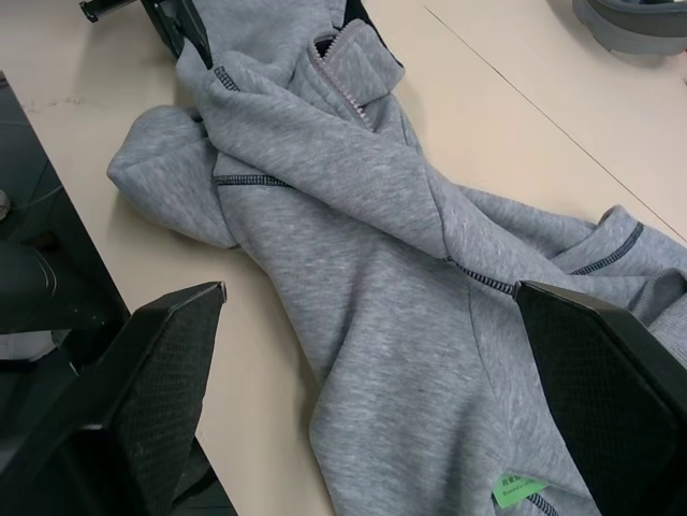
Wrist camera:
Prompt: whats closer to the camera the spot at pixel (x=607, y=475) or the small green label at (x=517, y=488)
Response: The spot at pixel (x=607, y=475)

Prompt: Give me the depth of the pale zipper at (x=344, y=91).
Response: 0.283 metres

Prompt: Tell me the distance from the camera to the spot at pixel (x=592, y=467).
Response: 0.072 metres

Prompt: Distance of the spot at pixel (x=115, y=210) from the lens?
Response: 0.290 metres

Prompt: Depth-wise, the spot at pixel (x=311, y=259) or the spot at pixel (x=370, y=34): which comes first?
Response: The spot at pixel (x=311, y=259)

